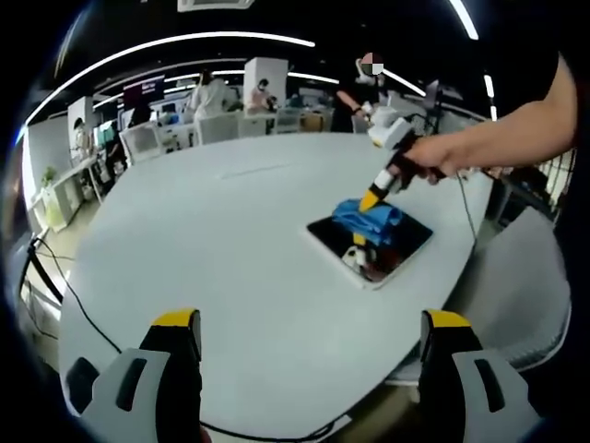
Using depth, how far is the worktop at (x=230, y=240) from the spot at pixel (x=343, y=352)? [centimetres] Format: JSON Answer: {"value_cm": 24.3}
How far off is the spot at pixel (x=412, y=305) from whoever took this picture? [centimetres] Format: JSON Answer: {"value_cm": 22.2}
Checking: how far is the worktop at (x=230, y=240) from my camera right now? [centimetres] Format: JSON Answer: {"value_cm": 31.4}
Work out which of the spot at pixel (x=265, y=239) and the spot at pixel (x=300, y=162) is closer to the camera. Format: JSON Answer: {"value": "spot at pixel (x=265, y=239)"}
For the log: distance between the spot at pixel (x=300, y=162) and the spot at pixel (x=366, y=305)? [centimetres] Format: JSON Answer: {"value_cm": 56.3}
Please tell me the depth of the spot at pixel (x=256, y=94) as seen from the camera. [centimetres] Format: JSON Answer: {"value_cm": 353.9}
